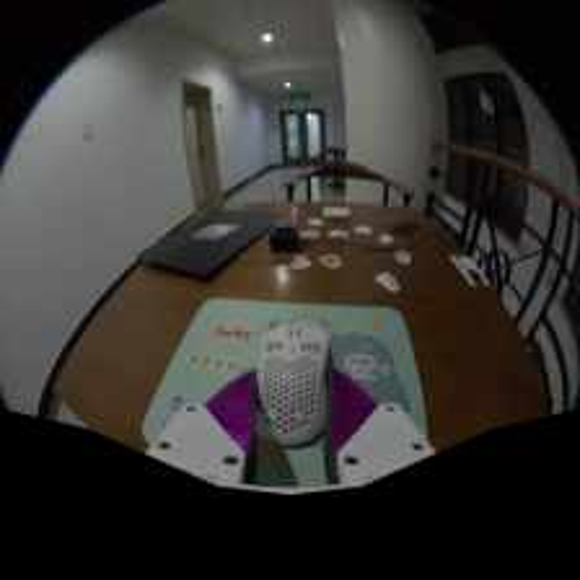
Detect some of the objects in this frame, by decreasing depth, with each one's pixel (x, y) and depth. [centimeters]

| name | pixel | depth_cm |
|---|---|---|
| wooden chair | [330, 169] | 122.8 |
| small white box | [332, 213] | 53.2 |
| black laptop | [200, 249] | 41.6 |
| small black box | [283, 239] | 40.0 |
| sticker | [402, 257] | 38.3 |
| sticker | [299, 262] | 37.8 |
| sticker | [332, 262] | 37.2 |
| sticker | [387, 280] | 32.7 |
| sticker | [231, 332] | 25.8 |
| green mouse pad | [221, 343] | 24.5 |

